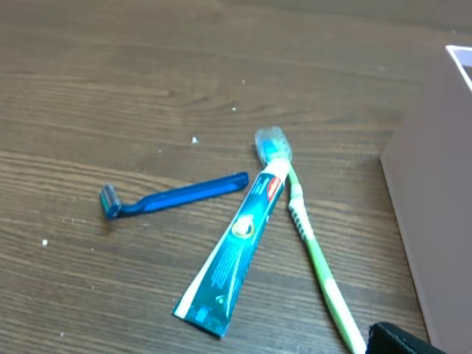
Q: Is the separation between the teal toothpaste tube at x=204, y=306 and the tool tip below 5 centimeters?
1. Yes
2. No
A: 2
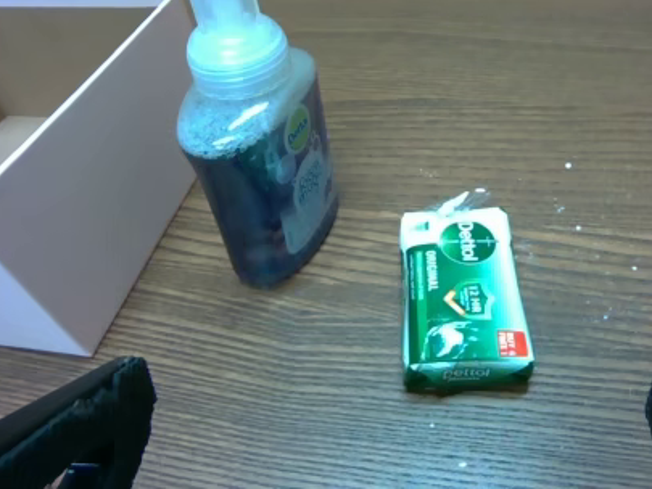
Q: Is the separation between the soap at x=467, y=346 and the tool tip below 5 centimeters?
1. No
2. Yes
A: 1
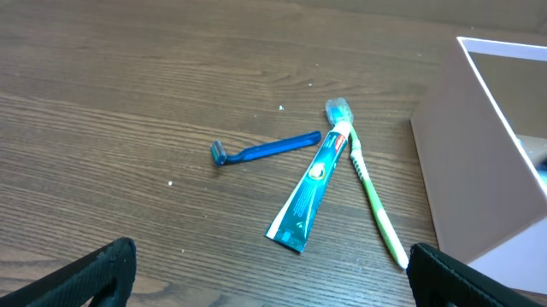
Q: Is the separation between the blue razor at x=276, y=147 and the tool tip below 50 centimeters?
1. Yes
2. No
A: 1
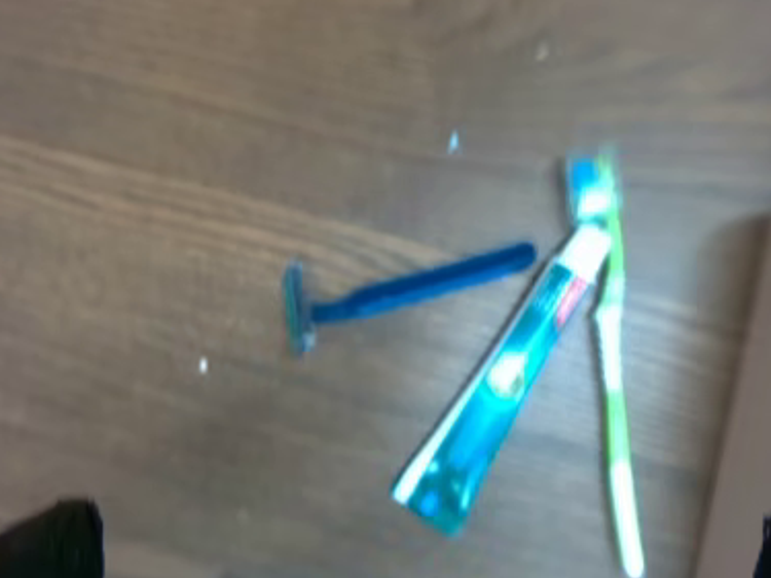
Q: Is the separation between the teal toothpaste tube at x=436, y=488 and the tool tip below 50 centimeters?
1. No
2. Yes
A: 2
